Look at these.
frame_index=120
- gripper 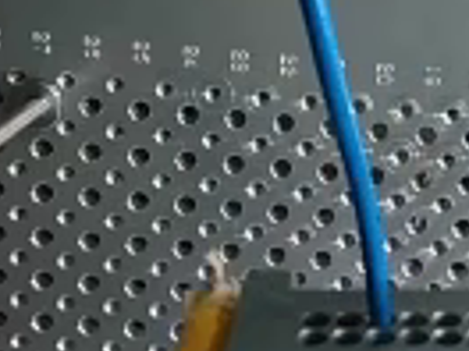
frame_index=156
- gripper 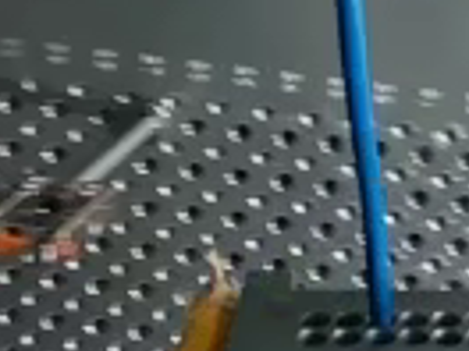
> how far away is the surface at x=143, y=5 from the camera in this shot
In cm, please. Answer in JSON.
{"estimate_cm": 46.1}
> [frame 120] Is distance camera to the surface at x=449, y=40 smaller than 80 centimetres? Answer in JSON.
{"estimate": true}
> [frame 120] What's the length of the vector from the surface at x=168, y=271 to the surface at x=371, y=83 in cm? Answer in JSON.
{"estimate_cm": 12.2}
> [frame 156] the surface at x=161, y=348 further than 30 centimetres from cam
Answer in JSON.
{"estimate": true}
